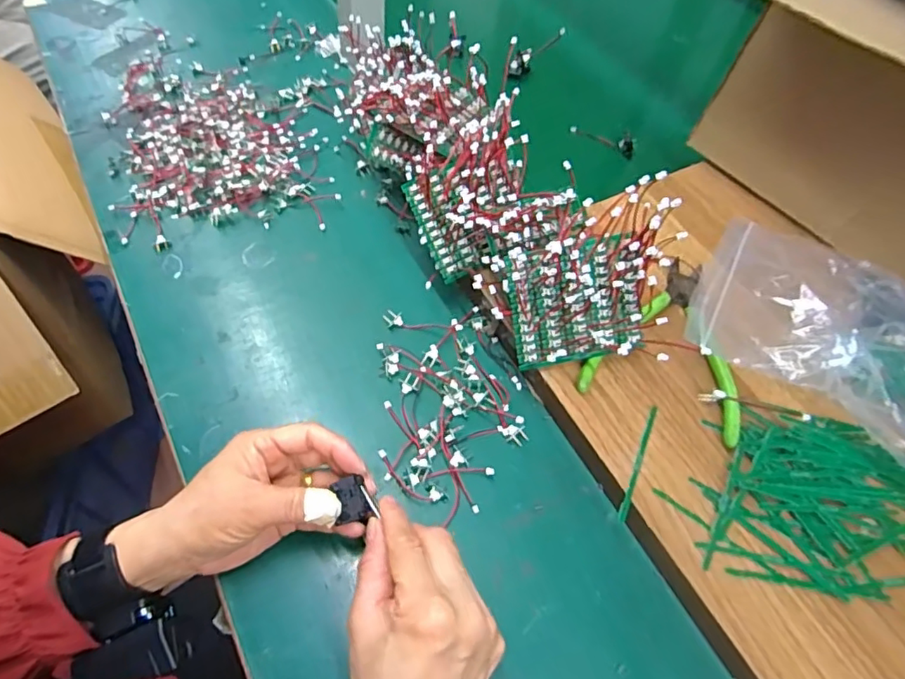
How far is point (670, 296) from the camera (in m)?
0.395
